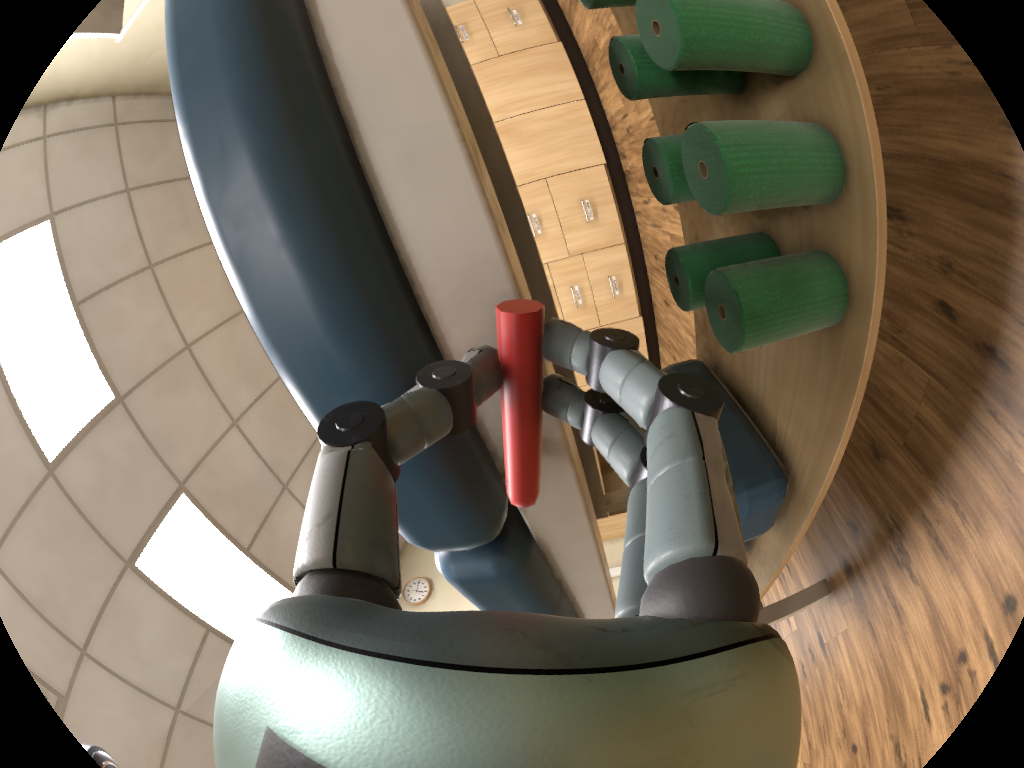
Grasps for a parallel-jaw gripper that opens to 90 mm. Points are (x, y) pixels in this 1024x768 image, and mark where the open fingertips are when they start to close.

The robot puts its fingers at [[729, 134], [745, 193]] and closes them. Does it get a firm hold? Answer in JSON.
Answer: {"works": false, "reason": "too_narrow"}

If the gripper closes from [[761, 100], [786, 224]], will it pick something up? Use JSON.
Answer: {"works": false, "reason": "misses"}

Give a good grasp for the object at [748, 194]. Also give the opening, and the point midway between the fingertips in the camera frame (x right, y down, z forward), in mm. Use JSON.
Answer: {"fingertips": [[720, 114], [743, 217]], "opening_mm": 90, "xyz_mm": [181, -177, 194]}

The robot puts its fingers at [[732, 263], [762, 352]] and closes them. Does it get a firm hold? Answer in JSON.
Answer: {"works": true}

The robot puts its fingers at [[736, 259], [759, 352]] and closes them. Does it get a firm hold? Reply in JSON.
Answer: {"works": true}

